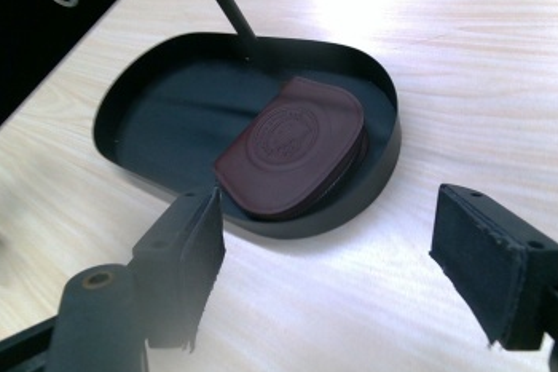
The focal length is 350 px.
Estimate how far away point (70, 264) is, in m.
0.293
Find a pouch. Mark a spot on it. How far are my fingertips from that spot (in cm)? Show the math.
Where the fingertips would meet: at (324, 205), depth ≈ 11.2 cm
Pouch: at (295, 146), depth ≈ 23.2 cm
Forward = object depth − fingertip depth = 23.2 − 11.2 = 12.0 cm
Right of the fingertips ≈ -1.0 cm
Down from the fingertips ≈ -3.2 cm
Distance = √(forward² + right² + down²) = √(12.0² + (-1.0)² + (-3.2)²) = 12.5 cm
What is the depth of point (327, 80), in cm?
28.8
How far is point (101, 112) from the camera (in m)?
0.341
